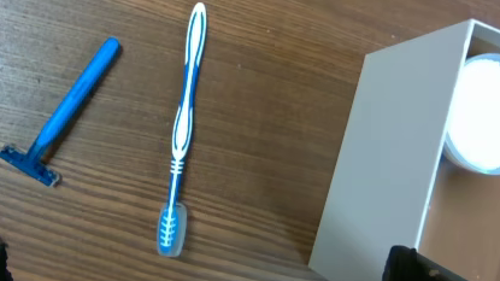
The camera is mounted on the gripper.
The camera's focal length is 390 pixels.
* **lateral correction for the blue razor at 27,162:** left
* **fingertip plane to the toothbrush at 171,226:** 14.3 centimeters
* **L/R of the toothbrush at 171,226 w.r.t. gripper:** left
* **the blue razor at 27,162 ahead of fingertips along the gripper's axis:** 15.5 centimeters
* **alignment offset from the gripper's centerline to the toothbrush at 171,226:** left: 1.8 centimeters; down: 11.0 centimeters
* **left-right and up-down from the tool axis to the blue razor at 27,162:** left: 11.5 centimeters; down: 6.5 centimeters
